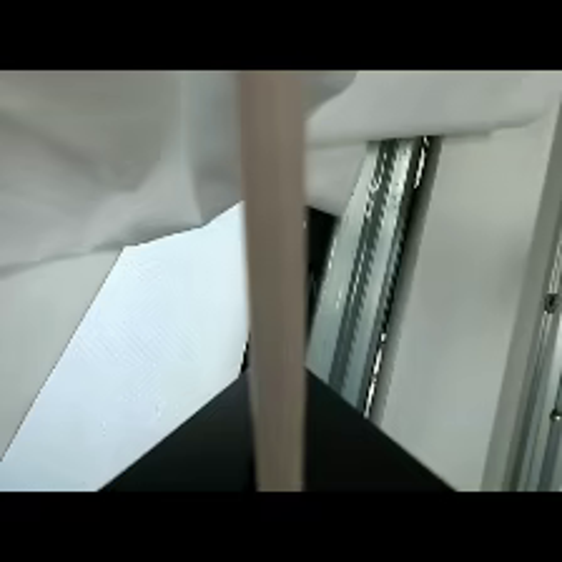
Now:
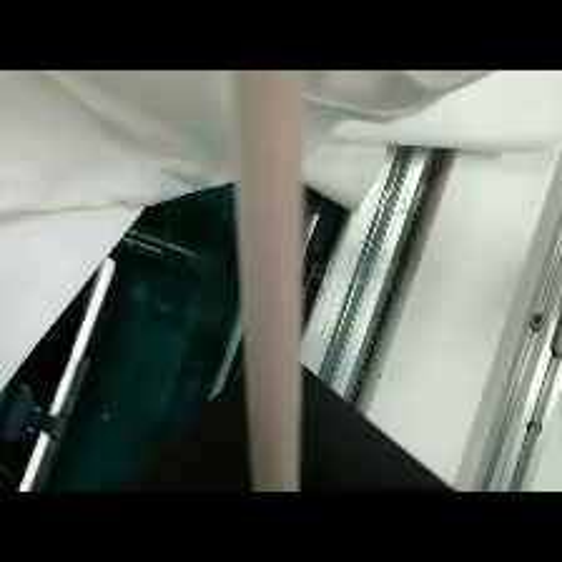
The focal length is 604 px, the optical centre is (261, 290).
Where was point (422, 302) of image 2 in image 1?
[427, 297]
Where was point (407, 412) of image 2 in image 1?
[425, 412]
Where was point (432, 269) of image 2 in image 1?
[433, 262]
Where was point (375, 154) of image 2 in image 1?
[354, 154]
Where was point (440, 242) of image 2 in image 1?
[438, 232]
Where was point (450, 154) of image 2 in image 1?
[437, 139]
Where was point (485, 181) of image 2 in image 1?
[478, 163]
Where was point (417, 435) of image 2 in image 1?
[438, 433]
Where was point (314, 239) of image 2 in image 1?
[305, 248]
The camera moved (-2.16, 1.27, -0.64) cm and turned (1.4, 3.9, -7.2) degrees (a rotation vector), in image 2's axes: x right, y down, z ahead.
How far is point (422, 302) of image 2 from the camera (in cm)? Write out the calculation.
Same point in image 1: (427, 297)
Lens distortion: small
Corrected for the turn = (427, 297) rotated by (-1.4, -3.9, 7.2) degrees = (381, 329)
Parallax in x = 381 − 422 = -41 px
Pixels from centre = 381 − 261 = 120 px
Depth = (focal length × move right − pixels from centre × move ahead) ÷ parallax = (604 × (-2.16) − 120 × (-0.64)) ÷ (-41) = (-1304.64 − (-76.8)) ÷ (-41) = -1227.84 ÷ (-41) = 29.9 cm
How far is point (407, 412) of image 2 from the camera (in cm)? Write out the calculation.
Same point in image 1: (425, 412)
Lens distortion: small
Corrected for the turn = (425, 412) rotated by (-1.4, -3.9, 7.2) degrees = (365, 442)
Parallax in x = 365 − 407 = -42 px
Pixels from centre = 365 − 261 = 104 px
Depth = (focal length × move right − pixels from centre × move ahead) ÷ parallax = (604 × (-2.16) − 104 × (-0.64)) ÷ (-42) = (-1304.64 − (-66.56)) ÷ (-42) = -1238.08 ÷ (-42) = 29.5 cm
